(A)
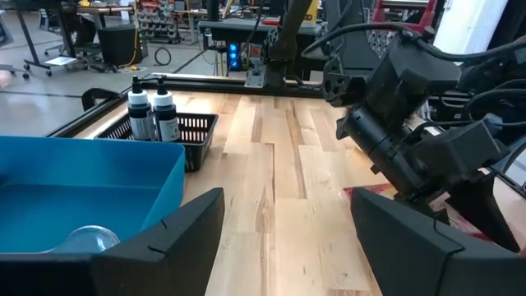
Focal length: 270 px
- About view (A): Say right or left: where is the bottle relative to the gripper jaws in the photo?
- left
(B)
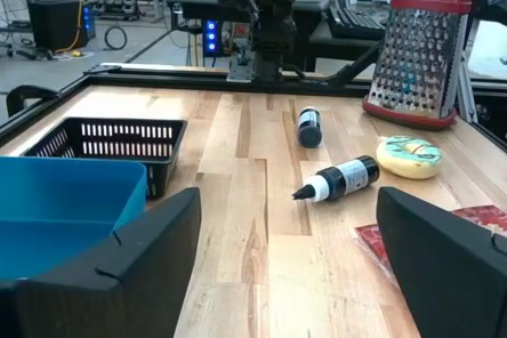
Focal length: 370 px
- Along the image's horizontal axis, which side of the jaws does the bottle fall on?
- right
